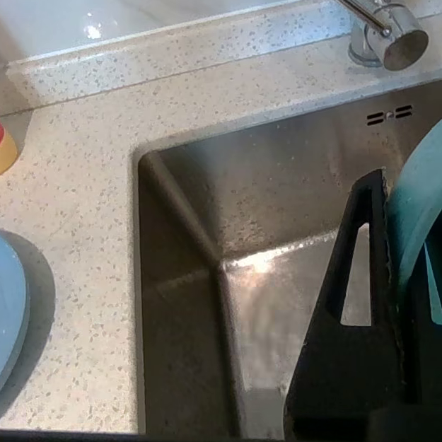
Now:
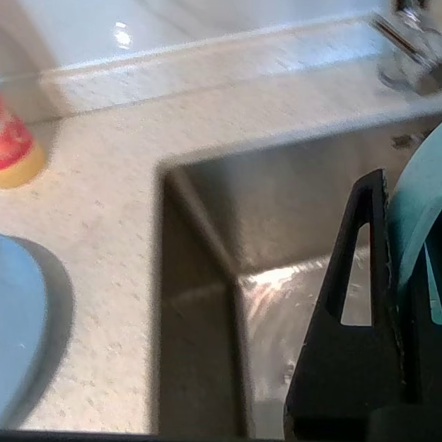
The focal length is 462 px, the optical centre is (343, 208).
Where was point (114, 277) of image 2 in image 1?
[93, 261]
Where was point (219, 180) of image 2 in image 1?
[195, 164]
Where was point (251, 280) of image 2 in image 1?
[234, 265]
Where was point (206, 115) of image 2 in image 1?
[178, 100]
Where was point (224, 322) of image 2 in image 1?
[209, 305]
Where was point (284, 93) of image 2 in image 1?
[256, 75]
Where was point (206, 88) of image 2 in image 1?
[177, 74]
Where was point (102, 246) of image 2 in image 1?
[80, 232]
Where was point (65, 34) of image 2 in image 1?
[30, 23]
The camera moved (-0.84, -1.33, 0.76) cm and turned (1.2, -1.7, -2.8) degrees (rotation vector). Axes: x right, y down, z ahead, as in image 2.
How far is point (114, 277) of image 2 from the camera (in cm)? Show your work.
In image 1: (93, 261)
Lens distortion: small
Corrected for the turn = (93, 261) rotated by (-1.2, 1.7, 2.8) degrees = (107, 258)
Parallax in y = 258 - 277 = -19 px
Pixels from centre = 258 - 208 = 50 px
Depth = (focal length · move down - pixels from centre · move ahead) / parallax = (462 · (-1.33) - 50 · 0.76) / (-19) = (-614.46 - 38) / (-19) = -652.46 / (-19) = 34.3 cm
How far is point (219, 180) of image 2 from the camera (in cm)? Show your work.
In image 1: (195, 164)
Lens distortion: small
Corrected for the turn = (195, 164) rotated by (-1.2, 1.7, 2.8) degrees = (212, 167)
Parallax in y = 167 - 180 = -13 px
Pixels from centre = 167 - 208 = -41 px
Depth = (focal length · move down - pixels from centre · move ahead) / parallax = (462 · (-1.33) - (-41) · 0.76) / (-13) = (-614.46 - (-31.16)) / (-13) = -583.3 / (-13) = 44.9 cm
